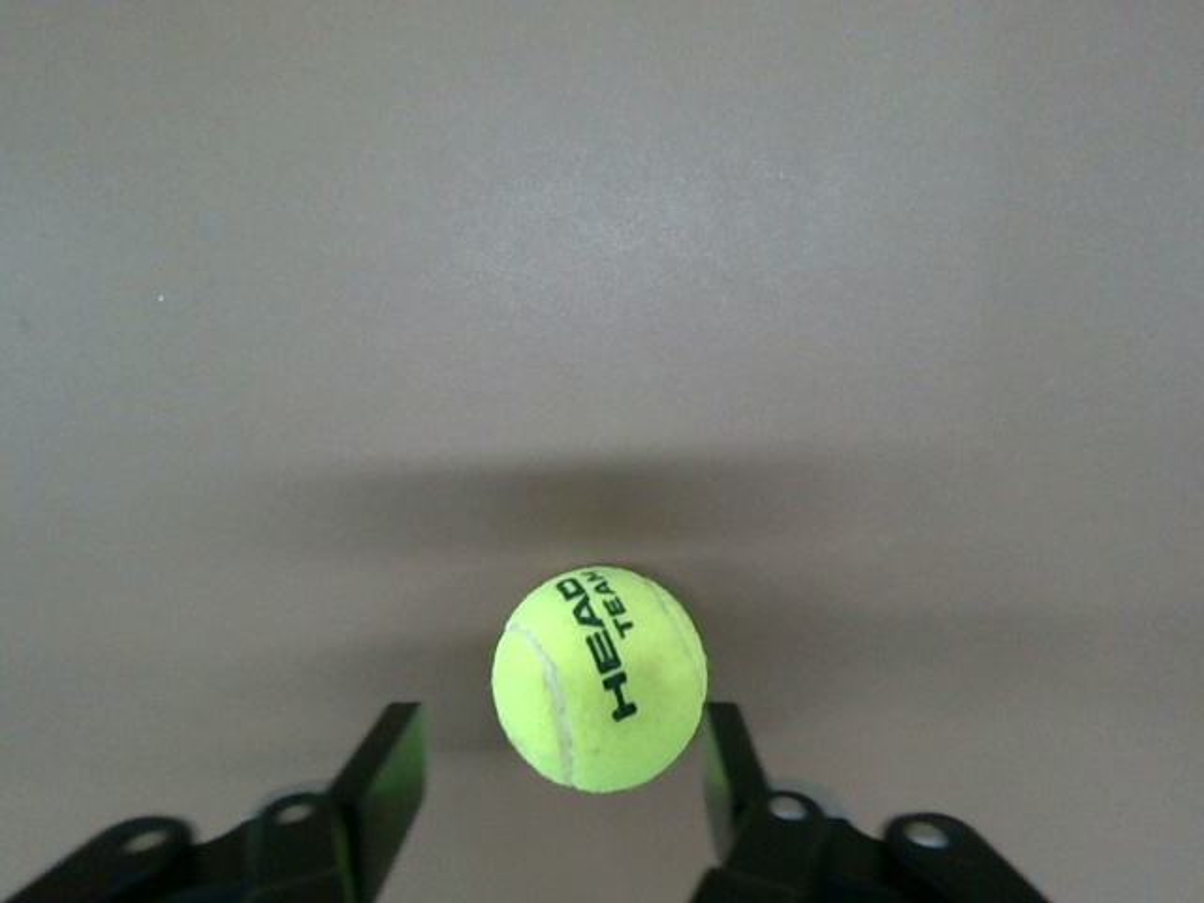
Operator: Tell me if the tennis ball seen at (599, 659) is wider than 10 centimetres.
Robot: no
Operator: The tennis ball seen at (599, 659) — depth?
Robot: 7.8 inches
